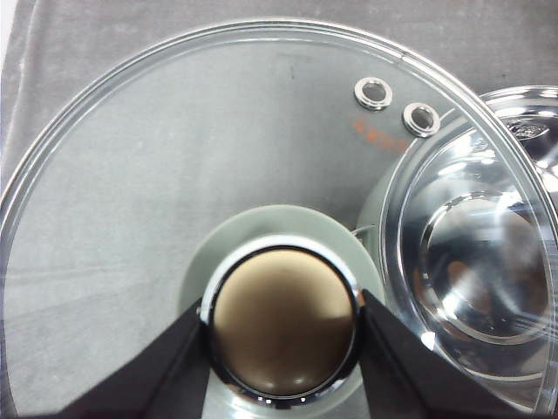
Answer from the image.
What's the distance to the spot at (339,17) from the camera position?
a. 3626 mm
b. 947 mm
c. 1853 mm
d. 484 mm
d
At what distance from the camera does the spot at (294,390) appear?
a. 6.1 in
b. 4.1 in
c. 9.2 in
b
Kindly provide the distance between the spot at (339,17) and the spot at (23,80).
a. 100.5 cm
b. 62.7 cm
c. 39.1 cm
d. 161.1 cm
c
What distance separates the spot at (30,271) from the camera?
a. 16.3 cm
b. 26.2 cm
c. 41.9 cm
c
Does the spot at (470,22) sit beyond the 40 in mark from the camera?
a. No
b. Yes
a
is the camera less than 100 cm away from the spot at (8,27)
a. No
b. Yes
b
